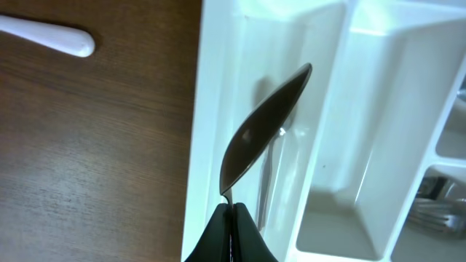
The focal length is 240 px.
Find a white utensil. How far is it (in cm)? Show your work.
Location: (67, 39)
Edges: (43, 45), (49, 24)
Size in the image = sqrt((49 - 43)^2 + (45 - 24)^2) = 22 px
Real size ≈ 1.9 cm
Distance from the camera = focal length * real size / size in the image = 240 * 1.9 / 22 = 20.7 cm
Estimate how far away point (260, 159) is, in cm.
23.2
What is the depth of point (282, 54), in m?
0.204
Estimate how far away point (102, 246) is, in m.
0.272
